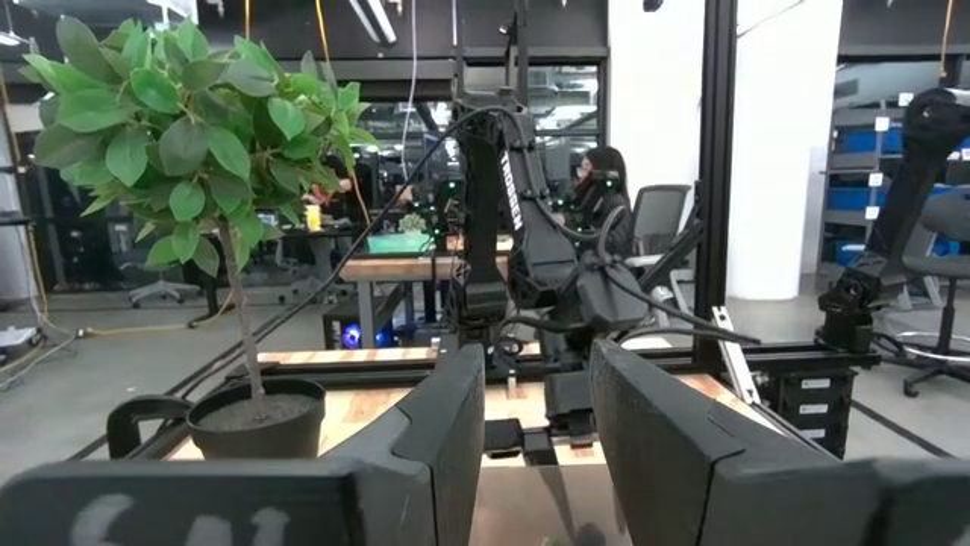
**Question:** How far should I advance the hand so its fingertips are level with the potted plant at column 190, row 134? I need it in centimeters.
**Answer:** 24.0 centimetres.

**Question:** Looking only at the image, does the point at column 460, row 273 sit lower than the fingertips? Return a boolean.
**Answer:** False.

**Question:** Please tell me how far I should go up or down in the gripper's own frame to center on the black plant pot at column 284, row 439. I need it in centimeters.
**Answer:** A correction of 23.0 centimetres down.

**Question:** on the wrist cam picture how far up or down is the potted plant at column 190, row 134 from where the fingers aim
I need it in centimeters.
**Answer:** Shift 3.5 centimetres up to line up.

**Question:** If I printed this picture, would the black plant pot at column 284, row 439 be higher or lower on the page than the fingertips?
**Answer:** In the picture, the black plant pot at column 284, row 439 appears lower than the fingertips.

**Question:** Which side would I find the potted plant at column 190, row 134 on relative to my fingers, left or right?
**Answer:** left

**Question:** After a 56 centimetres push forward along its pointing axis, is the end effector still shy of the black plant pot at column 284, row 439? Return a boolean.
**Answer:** false

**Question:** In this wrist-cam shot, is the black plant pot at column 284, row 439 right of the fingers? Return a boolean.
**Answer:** false

